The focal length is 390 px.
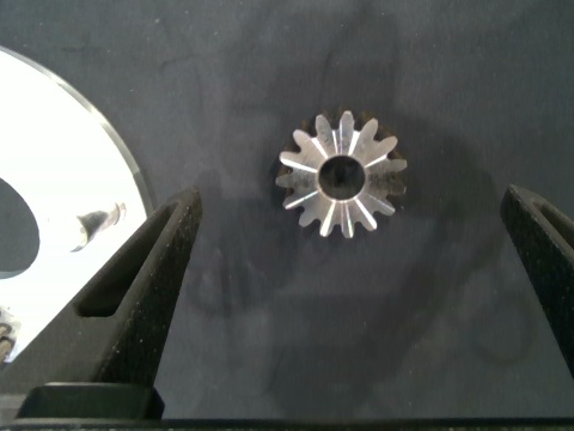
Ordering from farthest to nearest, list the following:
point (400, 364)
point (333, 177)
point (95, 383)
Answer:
point (400, 364), point (333, 177), point (95, 383)

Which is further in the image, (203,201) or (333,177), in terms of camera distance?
(203,201)

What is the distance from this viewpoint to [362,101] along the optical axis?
13.7cm

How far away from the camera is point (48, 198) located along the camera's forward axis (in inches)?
6.02

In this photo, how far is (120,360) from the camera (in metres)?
0.07

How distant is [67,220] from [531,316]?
7.26 inches

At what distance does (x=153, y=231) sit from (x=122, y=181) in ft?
0.18

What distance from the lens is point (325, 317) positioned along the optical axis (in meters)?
0.17

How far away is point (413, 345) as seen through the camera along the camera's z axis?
0.17 meters

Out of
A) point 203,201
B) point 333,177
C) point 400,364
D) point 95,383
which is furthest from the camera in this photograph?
point 400,364

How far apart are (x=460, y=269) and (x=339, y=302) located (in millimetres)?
53

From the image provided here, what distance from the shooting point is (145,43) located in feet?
0.45

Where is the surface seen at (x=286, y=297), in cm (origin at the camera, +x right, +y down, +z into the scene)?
(0.0, 3.5, 16.8)

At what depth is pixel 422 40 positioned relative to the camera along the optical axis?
12.8cm

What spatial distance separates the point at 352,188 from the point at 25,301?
5.68 inches

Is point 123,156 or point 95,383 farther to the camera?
point 123,156

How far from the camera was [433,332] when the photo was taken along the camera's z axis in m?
0.17

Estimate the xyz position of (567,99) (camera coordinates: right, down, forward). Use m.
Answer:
(0.100, -0.041, 0.130)

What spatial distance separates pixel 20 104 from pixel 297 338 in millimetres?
139

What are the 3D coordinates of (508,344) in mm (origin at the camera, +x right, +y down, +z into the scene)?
(100, 58, 167)

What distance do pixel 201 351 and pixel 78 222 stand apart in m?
0.09

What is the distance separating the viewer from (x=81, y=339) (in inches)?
2.89
